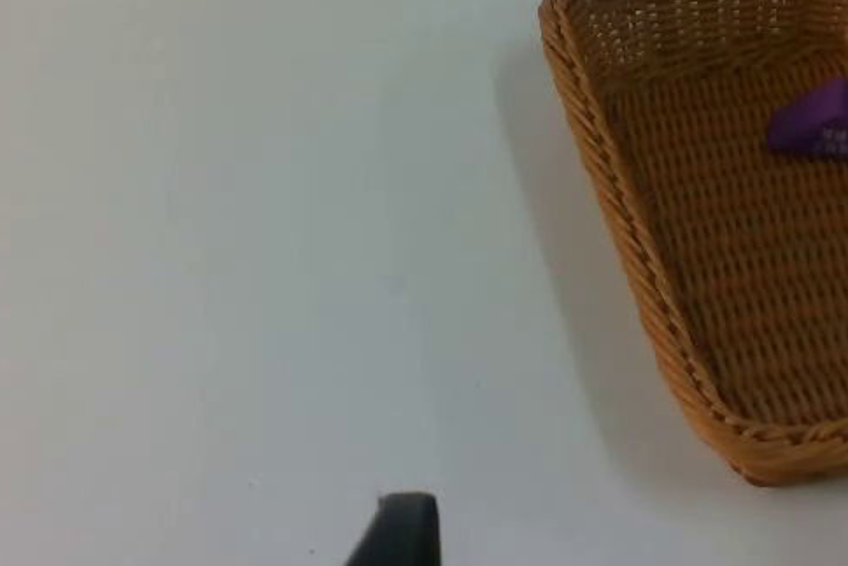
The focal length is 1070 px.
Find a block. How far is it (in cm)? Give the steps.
Pixel: (831, 125)
Edges: (827, 160), (838, 80)
Apparent span = √((838 - 827)² + (160 - 80)²) = 81 px
True span ≈ 4.0 cm
Depth = focal length × true span / apparent span = 1070 × 4.0 / 81 = 52.8 cm
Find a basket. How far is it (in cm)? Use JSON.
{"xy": [635, 267], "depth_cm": 44.5}
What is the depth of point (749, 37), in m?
0.601
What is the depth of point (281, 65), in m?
0.640
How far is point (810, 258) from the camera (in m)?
0.510
